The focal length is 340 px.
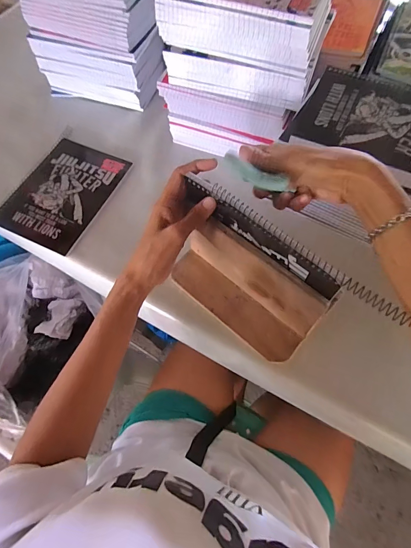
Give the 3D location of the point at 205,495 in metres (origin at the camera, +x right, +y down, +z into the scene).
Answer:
(0.000, 0.181, 0.285)

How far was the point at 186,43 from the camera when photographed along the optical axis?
16.88 inches

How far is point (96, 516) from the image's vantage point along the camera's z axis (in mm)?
241

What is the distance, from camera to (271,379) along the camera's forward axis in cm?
43.8

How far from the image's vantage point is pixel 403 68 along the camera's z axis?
47.7 centimetres

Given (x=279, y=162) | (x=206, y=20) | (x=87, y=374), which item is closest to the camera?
(x=279, y=162)

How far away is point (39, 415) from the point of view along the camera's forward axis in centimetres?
34.5

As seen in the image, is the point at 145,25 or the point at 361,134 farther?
the point at 145,25

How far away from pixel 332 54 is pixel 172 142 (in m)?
0.286

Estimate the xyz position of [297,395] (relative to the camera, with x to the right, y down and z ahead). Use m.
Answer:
(0.115, 0.151, 0.432)

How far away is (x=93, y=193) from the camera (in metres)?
0.535

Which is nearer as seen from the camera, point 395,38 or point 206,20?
point 206,20

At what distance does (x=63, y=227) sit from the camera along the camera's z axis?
508mm

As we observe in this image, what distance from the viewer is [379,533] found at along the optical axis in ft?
3.155

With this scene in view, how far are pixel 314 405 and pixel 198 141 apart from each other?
437mm

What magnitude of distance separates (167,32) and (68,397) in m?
0.453

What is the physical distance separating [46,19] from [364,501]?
1.376m

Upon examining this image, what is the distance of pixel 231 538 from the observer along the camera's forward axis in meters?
0.264

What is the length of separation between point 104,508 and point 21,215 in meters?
0.427

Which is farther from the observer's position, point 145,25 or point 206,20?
point 145,25

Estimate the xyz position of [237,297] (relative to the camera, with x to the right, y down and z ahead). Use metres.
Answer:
(0.043, 0.031, 0.460)

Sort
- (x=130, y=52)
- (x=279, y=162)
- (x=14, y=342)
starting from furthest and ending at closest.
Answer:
(x=14, y=342)
(x=130, y=52)
(x=279, y=162)

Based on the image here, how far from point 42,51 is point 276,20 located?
40.9 cm
